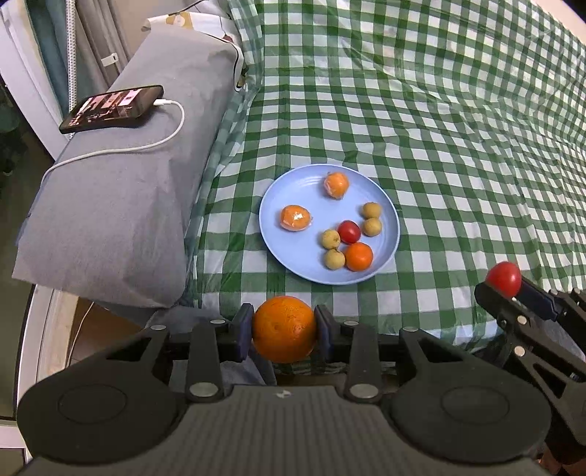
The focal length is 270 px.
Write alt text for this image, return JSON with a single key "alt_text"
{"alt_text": "View from above of a pale plate of small round fruit-like items on a green checked cloth, with black robot grippers in the foreground."}
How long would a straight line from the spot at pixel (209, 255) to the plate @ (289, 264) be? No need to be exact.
11 cm
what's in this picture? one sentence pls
A black gripper with a round orange object between its jaws is in front of a green-and-white checked cloth, where a pale plate holds small round orange, red and tan items, with a phone-like device on a cable lying on grey fabric to the left.
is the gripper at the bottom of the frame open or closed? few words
partly open, around an orange object
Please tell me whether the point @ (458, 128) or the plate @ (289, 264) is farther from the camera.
The point @ (458, 128)
